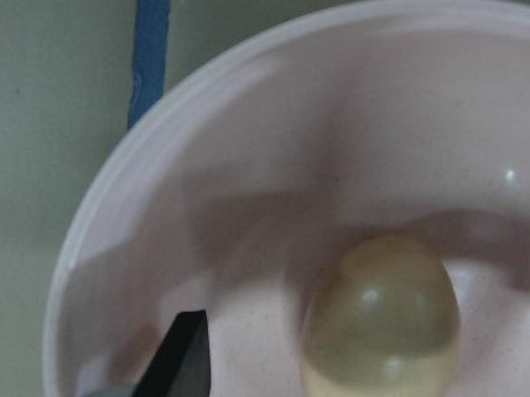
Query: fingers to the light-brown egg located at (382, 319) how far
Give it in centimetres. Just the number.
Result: 1.5
